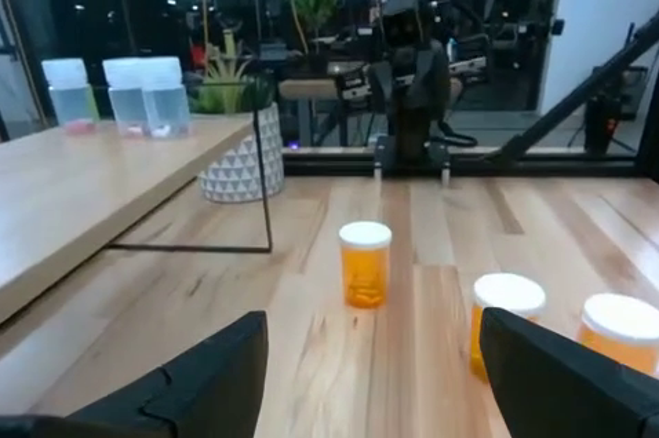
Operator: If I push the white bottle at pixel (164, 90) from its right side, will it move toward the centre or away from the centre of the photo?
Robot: away from the centre
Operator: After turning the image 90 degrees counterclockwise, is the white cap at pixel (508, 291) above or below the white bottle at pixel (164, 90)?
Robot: above
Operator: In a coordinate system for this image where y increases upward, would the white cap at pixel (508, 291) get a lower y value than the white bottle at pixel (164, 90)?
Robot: yes
